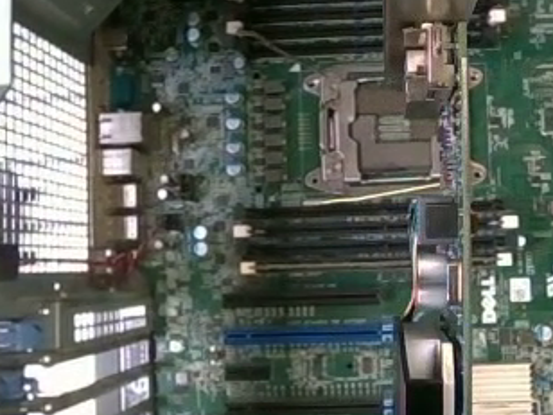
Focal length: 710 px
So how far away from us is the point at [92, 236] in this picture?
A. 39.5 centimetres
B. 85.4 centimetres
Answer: A. 39.5 centimetres
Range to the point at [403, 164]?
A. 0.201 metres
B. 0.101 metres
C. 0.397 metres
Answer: C. 0.397 metres
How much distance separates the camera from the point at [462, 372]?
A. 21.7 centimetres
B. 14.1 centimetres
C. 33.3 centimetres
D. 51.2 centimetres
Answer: B. 14.1 centimetres
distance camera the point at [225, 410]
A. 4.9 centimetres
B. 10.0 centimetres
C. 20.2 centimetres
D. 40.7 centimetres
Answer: D. 40.7 centimetres
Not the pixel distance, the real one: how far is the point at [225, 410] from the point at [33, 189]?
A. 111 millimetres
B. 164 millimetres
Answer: B. 164 millimetres
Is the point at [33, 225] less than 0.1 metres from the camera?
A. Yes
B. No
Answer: B. No
